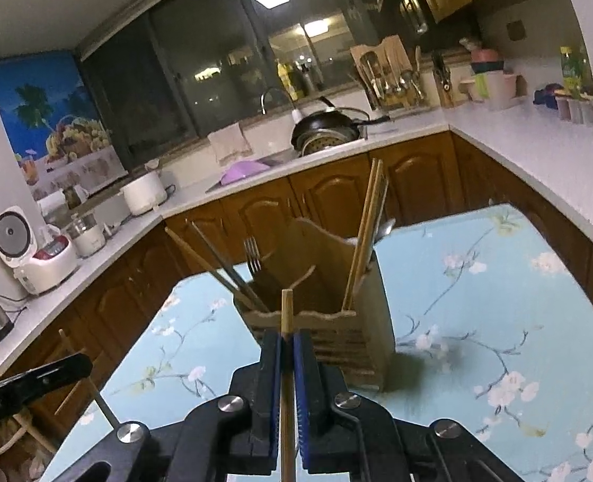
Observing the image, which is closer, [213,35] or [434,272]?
[434,272]

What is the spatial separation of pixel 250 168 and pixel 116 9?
1670 millimetres

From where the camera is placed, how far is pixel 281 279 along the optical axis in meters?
0.38

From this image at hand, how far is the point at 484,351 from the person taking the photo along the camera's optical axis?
1.006 ft

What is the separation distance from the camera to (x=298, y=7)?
1611 mm

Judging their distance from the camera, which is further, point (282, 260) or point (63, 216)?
point (63, 216)

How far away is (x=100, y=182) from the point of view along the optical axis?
1.99 metres

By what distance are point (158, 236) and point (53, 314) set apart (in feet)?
2.40

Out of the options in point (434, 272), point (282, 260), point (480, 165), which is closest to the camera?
point (282, 260)

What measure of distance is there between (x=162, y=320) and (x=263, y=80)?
1681 mm

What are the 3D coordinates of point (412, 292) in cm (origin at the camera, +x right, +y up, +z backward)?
(16.8, -7.3, -44.8)

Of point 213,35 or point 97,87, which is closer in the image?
point 213,35

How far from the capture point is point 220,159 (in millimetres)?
1947

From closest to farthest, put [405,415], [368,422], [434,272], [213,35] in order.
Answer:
[368,422], [405,415], [434,272], [213,35]

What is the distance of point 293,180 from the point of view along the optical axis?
54.04 inches

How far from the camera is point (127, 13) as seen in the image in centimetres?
169.2

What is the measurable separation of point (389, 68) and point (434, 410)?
5.010 feet

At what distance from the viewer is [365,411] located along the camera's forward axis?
73 millimetres

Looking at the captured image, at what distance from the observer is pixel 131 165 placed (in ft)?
7.36

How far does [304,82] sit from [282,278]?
1624 mm

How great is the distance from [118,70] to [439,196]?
2311 millimetres

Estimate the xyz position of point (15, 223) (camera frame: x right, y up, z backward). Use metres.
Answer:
(-1.373, 0.104, -1.158)

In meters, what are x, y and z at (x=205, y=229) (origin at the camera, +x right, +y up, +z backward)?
(-0.451, 0.057, -1.581)
